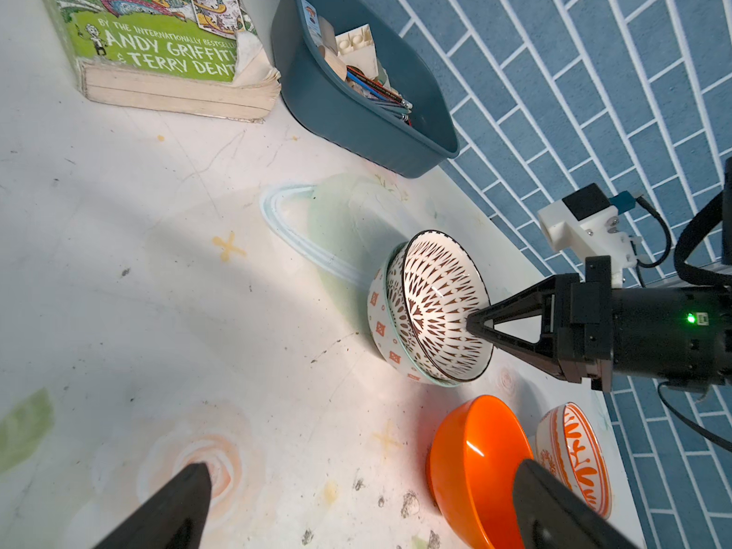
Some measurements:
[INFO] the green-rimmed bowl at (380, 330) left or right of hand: Right.
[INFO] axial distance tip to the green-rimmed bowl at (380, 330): 0.138 meters.
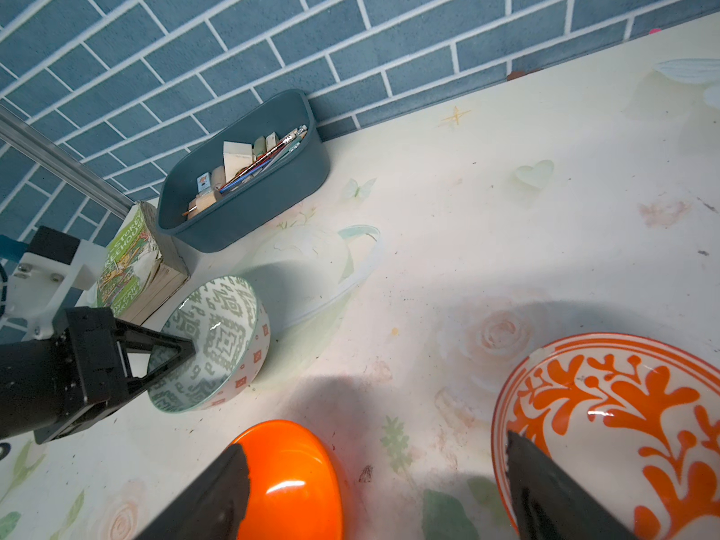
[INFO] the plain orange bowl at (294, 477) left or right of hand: Left.
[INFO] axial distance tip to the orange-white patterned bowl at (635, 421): 0.062 meters.
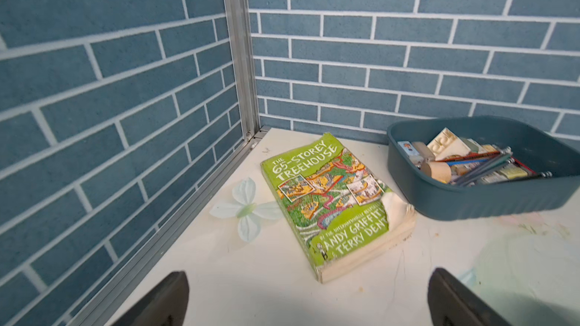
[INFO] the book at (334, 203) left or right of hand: Right.
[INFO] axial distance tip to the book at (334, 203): 0.181 meters.
